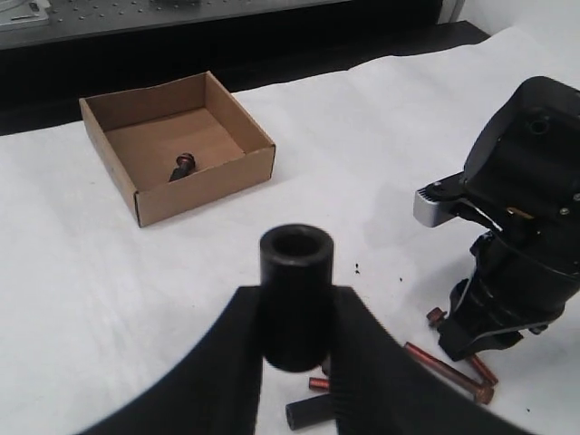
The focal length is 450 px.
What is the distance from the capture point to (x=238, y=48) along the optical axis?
657 mm

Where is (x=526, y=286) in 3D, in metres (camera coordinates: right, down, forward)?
(0.150, 0.056, 0.286)

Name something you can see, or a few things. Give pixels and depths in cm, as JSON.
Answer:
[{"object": "black sleeve", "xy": [297, 266], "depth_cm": 9.6}, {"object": "tabletop", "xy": [109, 299], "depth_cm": 37.2}]

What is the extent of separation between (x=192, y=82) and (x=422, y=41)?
454mm

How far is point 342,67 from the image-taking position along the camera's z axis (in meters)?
0.69

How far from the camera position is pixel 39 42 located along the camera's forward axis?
51.4 centimetres

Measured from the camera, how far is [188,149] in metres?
0.51

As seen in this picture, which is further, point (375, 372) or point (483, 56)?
point (483, 56)

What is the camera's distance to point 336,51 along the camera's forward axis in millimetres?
721

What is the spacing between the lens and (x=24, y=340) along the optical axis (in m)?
0.34

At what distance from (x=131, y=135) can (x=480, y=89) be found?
0.51 meters

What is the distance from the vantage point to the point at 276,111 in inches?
22.77

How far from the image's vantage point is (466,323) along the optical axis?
1.098ft

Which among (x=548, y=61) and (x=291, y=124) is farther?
(x=548, y=61)

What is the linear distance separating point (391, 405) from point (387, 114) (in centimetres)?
57.0

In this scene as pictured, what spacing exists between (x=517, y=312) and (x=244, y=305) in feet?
0.84

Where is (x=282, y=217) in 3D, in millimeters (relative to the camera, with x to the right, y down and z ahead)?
(-9, 19, 456)

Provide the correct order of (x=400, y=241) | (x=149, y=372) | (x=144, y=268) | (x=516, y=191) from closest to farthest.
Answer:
(x=516, y=191) < (x=149, y=372) < (x=144, y=268) < (x=400, y=241)
